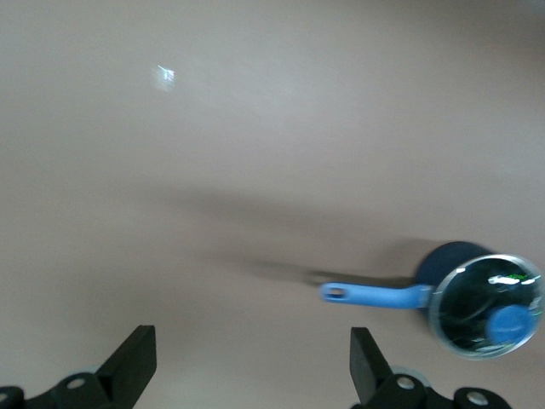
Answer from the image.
**is point [20, 32] further away than 30 cm from cam
Write 1 for yes and 0 for no.**
1

**What's the 3D distance point [427, 374] to point [20, 32]? Roughly is fine.**
85 cm.

**point [427, 374] or point [505, 20] nearer to camera**
Point [505, 20].

**How do point [282, 329] and point [243, 45] compare, which is closer to the camera?**
Point [243, 45].

**Can you tell how far point [415, 60] is from the camera? Roughly is fine.**
49 cm.

**how far away is point [398, 321] from the camera in this shot
Roughly is fine.**
57 cm.

**If I drew a straight line from point [398, 321] to point [282, 329], how long would it be? Roughly is fine.**
20 cm.

